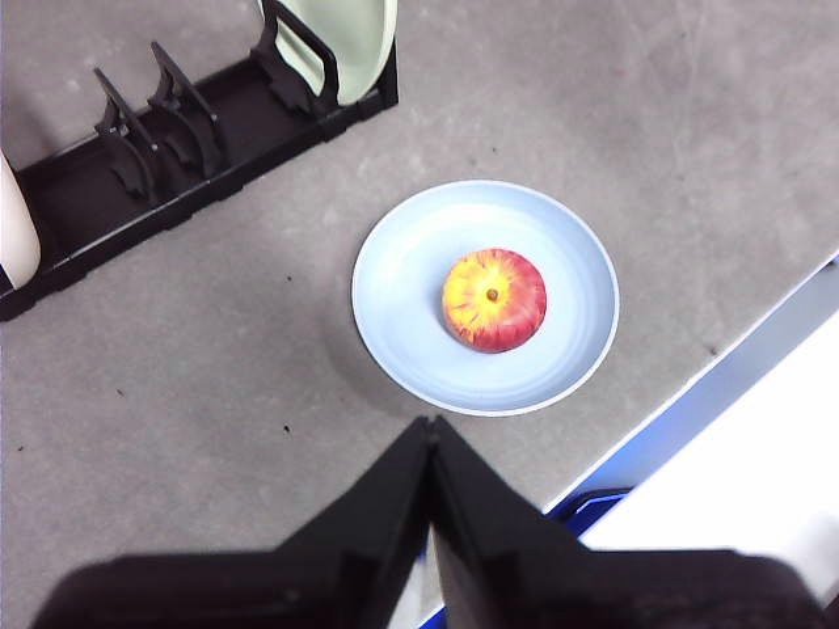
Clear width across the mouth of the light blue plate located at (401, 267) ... 7 inches
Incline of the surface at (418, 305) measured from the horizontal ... 2 deg
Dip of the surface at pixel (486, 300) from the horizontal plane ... 25 deg
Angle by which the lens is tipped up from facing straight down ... 26 deg
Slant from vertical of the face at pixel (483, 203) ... 63 deg
